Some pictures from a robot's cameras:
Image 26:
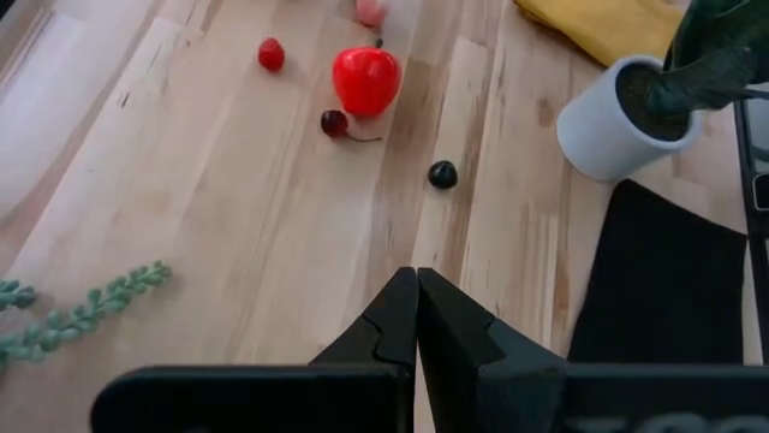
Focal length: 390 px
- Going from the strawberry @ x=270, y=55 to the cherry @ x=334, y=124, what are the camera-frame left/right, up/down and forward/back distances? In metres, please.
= 0.055 to the right, 0.060 down, 0.006 back
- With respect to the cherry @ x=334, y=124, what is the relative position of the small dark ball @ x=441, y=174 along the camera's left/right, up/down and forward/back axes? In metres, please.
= 0.090 to the right, 0.041 down, 0.008 forward
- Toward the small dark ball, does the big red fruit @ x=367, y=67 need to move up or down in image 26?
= down
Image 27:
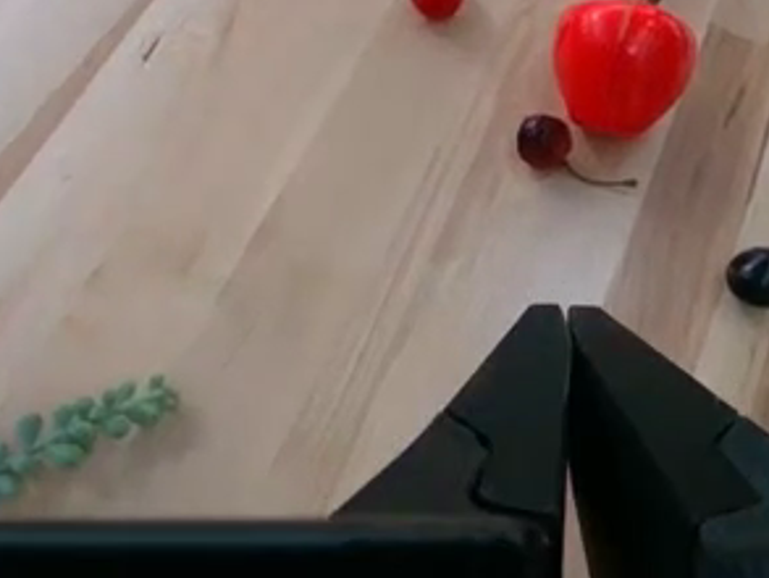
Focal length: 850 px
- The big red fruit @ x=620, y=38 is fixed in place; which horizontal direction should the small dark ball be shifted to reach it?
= left
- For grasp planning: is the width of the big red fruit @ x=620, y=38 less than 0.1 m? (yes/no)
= yes
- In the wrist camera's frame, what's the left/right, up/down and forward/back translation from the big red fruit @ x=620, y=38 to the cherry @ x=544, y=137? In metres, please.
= 0.029 to the left, 0.038 down, 0.012 forward
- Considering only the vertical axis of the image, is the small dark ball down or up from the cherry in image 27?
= down
